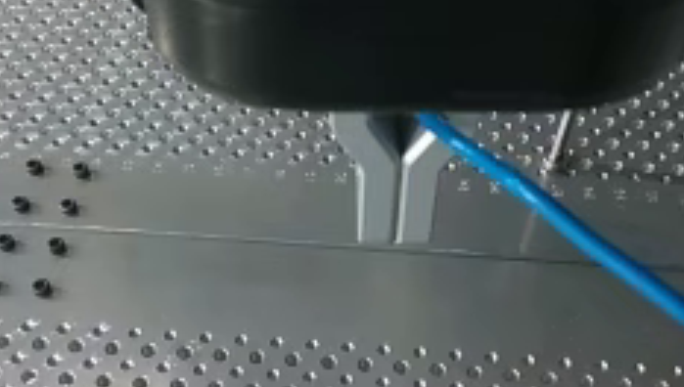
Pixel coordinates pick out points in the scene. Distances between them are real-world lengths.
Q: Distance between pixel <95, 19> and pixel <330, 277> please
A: 0.292 meters.
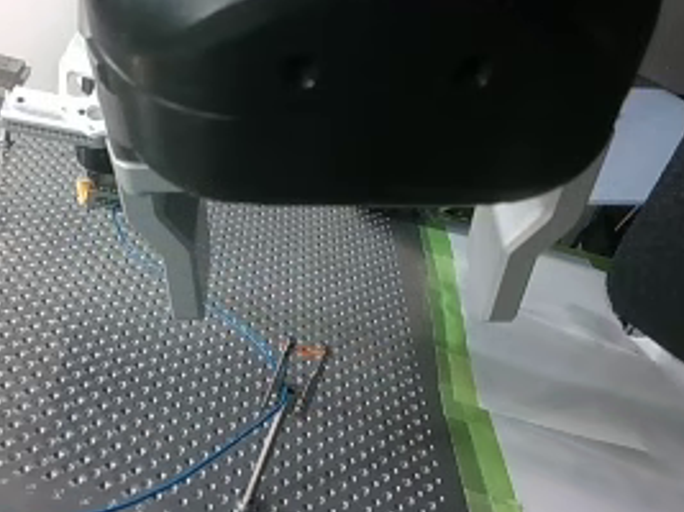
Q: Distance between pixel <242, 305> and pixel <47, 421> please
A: 0.261 meters.
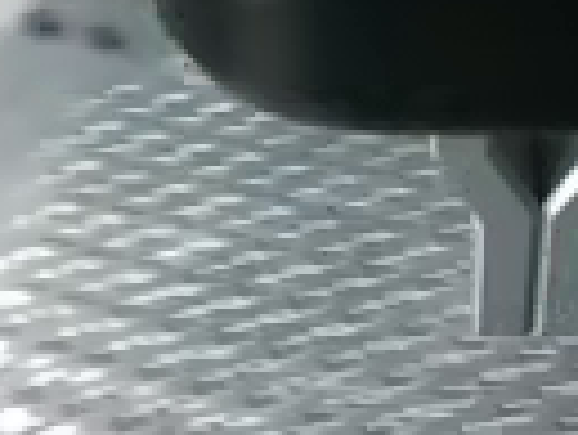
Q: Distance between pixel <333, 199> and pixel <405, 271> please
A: 0.043 meters.
